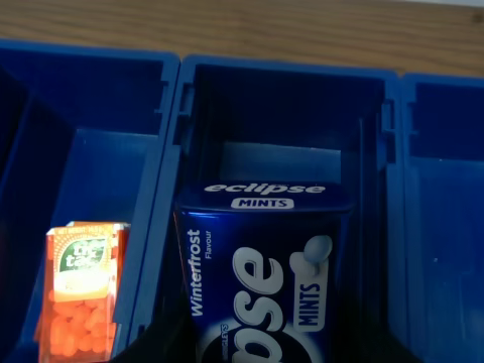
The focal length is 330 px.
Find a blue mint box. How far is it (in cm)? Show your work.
Position in the image: (255, 282)
Edge pixels: (184, 272), (341, 272)
Size in the image = 341 - 184 = 157 px
Actual size ≈ 3.2 cm
Depth = focal length · actual size / size in the image = 330 · 3.2 / 157 = 6.7 cm
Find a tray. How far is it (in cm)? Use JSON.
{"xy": [286, 69], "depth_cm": 15.2}
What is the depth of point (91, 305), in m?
0.149
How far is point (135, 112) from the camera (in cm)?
19.6
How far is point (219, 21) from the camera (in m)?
0.257
